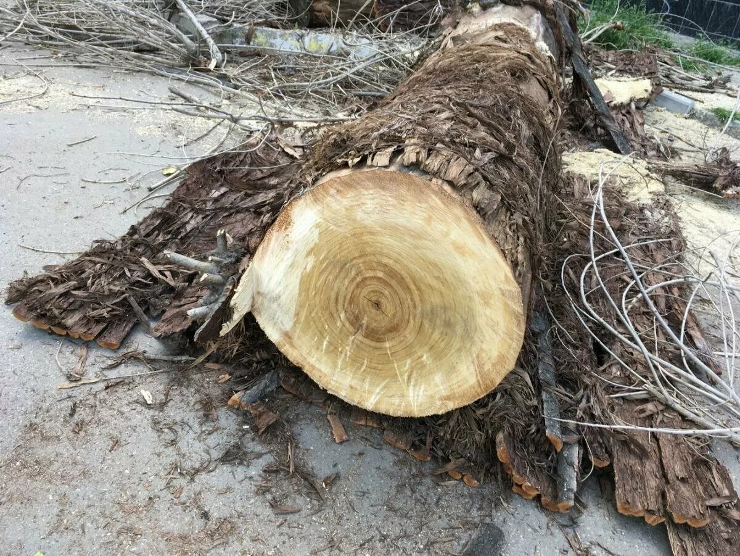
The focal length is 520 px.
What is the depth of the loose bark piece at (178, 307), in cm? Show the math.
Edge pixels: (202, 285), (159, 338)
Actual size ≈ 28.9 cm
Size in pixels = √((202 − 159)² + (338 − 285)²) = 68 px
Depth = focal length × actual size ÷ size in pixels = 520 × 28.9 ÷ 68 = 221.0 cm
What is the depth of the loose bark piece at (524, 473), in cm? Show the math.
Edge pixels: (495, 441), (559, 509)
Actual size ≈ 32.6 cm
Size in pixels = √((559 − 495)² + (509 − 441)²) = 93 px
Depth = focal length × actual size ÷ size in pixels = 520 × 32.6 ÷ 93 = 182.3 cm
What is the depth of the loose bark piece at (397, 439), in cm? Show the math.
Edge pixels: (382, 435), (412, 443)
Actual size ≈ 11.7 cm
Size in pixels = √((412 − 382)² + (443 − 435)²) = 31 px
Depth = focal length × actual size ÷ size in pixels = 520 × 11.7 ÷ 31 = 196.3 cm
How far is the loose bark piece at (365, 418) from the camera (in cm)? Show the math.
Edge pixels: (350, 413), (381, 423)
Actual size ≈ 13.0 cm
Size in pixels = √((381 − 350)² + (423 − 413)²) = 33 px
Depth = focal length × actual size ÷ size in pixels = 520 × 13.0 ÷ 33 = 204.8 cm
